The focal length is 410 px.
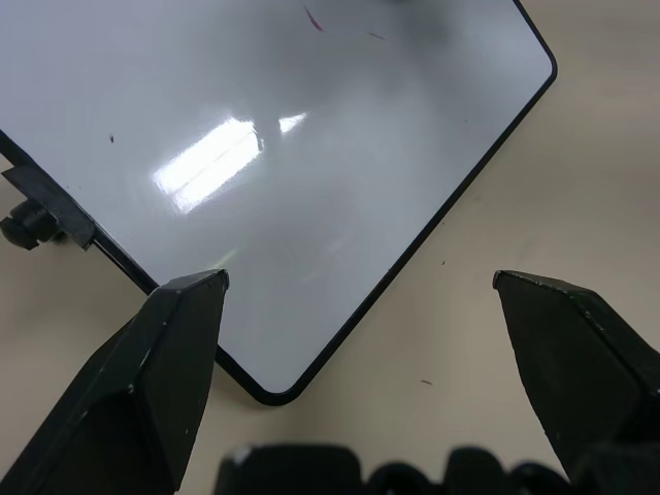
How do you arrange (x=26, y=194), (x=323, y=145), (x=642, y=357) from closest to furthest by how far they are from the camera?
(x=642, y=357), (x=26, y=194), (x=323, y=145)

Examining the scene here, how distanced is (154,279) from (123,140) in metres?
0.049

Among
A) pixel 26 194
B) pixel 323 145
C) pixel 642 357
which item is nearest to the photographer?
pixel 642 357

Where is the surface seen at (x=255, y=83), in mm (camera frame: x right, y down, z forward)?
(-30, -67, 164)

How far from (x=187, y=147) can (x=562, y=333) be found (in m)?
0.131

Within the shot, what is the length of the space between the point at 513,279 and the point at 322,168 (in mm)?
99

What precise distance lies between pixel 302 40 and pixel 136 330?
153mm

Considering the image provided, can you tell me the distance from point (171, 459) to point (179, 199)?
9.8 cm

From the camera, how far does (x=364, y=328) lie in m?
0.172

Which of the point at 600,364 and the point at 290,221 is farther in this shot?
the point at 290,221

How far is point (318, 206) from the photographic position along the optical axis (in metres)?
0.170

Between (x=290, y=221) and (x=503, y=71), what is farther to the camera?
(x=503, y=71)

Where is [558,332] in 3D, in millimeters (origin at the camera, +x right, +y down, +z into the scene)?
(44, 16, 77)

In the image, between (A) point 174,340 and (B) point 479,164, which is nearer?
(A) point 174,340

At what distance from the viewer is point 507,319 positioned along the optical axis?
9.8cm

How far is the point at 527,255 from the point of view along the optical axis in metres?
0.203

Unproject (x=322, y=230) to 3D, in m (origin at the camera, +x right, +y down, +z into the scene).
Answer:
(-0.003, -0.008, 0.169)

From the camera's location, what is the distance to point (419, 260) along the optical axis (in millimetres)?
190

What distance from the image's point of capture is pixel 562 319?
76 mm

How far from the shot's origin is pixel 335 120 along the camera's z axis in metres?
0.179

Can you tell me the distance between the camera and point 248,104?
161mm

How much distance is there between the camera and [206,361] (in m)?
0.086
